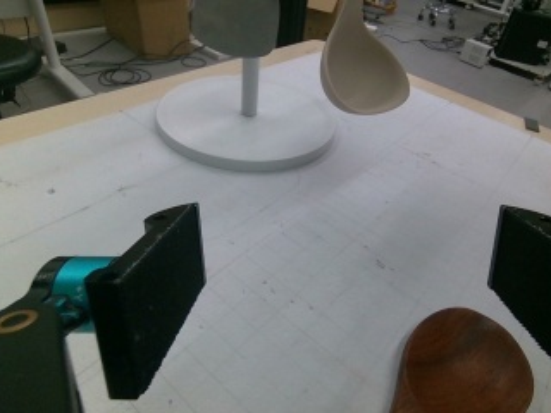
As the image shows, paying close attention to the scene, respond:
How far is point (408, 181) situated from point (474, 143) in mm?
152

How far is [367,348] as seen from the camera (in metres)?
0.243

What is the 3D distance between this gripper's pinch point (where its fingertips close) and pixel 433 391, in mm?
160

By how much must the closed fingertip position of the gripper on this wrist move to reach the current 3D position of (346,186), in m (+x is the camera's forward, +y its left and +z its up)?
(0.262, -0.053, 0.027)

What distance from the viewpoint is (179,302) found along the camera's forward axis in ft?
0.282

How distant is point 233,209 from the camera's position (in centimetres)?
33.6

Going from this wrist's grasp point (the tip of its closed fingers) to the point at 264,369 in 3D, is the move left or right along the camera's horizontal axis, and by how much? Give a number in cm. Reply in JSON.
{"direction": "left", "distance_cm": 2.7}

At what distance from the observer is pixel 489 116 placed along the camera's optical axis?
0.565m

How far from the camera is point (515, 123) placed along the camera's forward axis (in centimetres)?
56.0

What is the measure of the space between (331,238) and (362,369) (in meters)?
0.115

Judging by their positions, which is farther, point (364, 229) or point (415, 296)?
point (364, 229)

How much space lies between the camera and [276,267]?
290mm

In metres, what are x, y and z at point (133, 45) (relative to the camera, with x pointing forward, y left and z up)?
(2.163, 0.788, 0.902)

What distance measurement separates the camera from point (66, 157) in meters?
0.373

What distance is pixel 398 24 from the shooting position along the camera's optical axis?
129.15 inches

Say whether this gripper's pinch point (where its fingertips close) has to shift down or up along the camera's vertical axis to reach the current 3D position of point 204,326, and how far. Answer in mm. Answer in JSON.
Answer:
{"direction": "down", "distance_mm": 71}

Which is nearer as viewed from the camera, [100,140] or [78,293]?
[78,293]

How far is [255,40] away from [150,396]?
294 mm

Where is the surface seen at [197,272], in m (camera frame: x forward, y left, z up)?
(0.094, 0.019, -0.016)

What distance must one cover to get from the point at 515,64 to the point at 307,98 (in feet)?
9.429

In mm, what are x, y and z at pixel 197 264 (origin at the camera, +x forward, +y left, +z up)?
(94, 19, -14)

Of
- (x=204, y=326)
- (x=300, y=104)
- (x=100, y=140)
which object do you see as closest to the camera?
(x=204, y=326)

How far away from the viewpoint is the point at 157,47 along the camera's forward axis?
2115 mm

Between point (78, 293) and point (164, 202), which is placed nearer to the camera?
point (78, 293)

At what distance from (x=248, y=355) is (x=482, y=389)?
14.4 centimetres

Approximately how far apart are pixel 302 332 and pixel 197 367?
0.069 metres

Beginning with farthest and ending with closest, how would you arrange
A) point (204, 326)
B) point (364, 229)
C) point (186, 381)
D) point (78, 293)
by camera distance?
point (364, 229), point (204, 326), point (186, 381), point (78, 293)
